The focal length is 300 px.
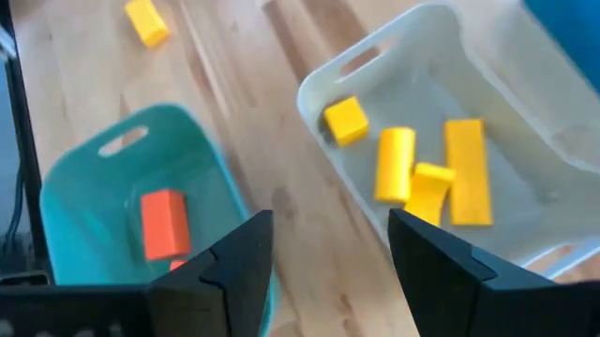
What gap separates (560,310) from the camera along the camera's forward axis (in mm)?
41

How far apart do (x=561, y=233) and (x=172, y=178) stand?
1.089 feet

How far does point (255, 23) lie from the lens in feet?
1.138

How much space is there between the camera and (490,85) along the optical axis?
9.13 inches

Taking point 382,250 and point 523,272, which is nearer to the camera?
point 523,272

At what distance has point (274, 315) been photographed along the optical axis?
27.1 cm

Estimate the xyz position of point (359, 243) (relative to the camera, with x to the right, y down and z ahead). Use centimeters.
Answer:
(5.0, 6.7, 27.5)

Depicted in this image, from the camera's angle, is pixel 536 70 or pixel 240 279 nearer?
pixel 240 279

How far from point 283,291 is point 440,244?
22.7cm

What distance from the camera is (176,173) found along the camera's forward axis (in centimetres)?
31.5

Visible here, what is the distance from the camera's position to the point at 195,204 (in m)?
0.306

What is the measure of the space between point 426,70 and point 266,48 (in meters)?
0.170

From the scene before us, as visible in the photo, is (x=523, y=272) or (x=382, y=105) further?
(x=382, y=105)

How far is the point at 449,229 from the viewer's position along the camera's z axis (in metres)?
0.259

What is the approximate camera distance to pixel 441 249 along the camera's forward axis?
72 millimetres

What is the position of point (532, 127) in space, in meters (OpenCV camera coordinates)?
(0.164, -0.030, 0.218)

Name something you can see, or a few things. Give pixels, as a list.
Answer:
- clear bin (319, 89)

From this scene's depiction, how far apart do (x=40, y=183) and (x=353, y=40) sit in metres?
0.395
